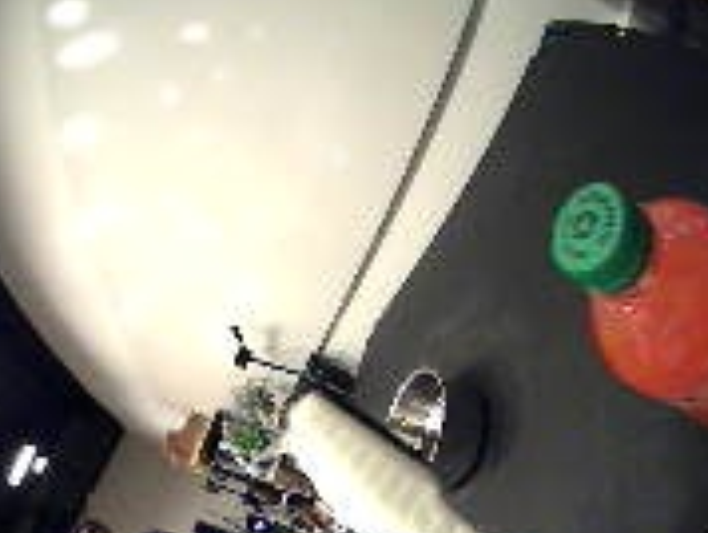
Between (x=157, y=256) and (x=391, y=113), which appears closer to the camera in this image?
(x=391, y=113)

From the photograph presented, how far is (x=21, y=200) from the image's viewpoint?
3.734 ft

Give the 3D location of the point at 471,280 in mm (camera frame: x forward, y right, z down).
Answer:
(612, 235, 24)

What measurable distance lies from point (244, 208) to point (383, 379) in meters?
0.719

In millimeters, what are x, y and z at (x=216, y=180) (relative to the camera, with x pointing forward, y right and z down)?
(958, -451, -301)

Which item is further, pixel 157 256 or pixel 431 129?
pixel 157 256

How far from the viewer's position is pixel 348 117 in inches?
30.68

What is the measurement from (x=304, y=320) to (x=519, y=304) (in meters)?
1.004

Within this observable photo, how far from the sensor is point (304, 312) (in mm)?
1281

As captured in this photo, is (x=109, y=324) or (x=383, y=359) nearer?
(x=383, y=359)

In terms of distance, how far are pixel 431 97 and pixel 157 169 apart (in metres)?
0.931

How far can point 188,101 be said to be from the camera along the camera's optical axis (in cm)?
79.1

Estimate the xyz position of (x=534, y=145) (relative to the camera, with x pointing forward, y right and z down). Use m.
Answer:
(0.524, 0.341, -0.225)

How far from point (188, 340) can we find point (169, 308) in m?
0.276

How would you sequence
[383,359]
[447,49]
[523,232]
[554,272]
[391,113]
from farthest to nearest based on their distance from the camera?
[383,359]
[391,113]
[447,49]
[523,232]
[554,272]

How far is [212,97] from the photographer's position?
779mm

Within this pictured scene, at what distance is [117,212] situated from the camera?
3.616ft

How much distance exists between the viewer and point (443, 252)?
822 millimetres

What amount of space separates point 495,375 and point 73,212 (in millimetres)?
1822

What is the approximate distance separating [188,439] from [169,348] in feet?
3.718

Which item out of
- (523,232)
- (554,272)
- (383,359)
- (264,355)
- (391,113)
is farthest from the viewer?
(264,355)

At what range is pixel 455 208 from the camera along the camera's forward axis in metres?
0.856

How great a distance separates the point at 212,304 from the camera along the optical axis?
4.499 ft
